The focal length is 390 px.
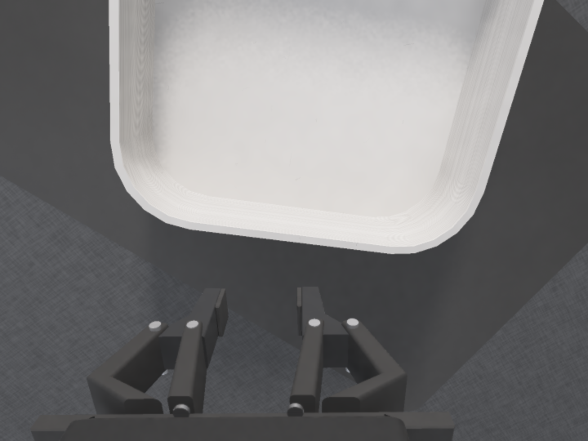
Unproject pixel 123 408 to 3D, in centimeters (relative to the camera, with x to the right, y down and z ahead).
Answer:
(-5.4, 6.0, 12.3)

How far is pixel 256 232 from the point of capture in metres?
0.273

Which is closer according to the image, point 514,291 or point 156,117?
point 156,117

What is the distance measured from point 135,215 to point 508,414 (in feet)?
1.458

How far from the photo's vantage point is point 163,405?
1.343 feet

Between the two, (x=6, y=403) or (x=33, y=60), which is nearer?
(x=33, y=60)

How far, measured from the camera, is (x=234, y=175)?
327mm

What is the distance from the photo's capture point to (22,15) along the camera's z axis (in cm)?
28.6

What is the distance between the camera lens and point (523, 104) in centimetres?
31.8

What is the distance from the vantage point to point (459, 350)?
39.7 centimetres

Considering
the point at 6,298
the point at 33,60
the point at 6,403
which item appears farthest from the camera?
the point at 6,403

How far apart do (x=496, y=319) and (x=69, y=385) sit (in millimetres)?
439

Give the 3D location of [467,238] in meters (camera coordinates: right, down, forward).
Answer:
(0.160, 0.016, 0.356)

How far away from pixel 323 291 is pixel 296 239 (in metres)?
0.112

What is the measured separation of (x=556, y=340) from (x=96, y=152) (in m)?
0.475

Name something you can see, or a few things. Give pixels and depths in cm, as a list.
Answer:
- bin (314, 113): 31.3 cm

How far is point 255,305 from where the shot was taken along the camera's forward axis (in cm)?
37.3

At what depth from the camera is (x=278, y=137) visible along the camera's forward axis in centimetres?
31.8
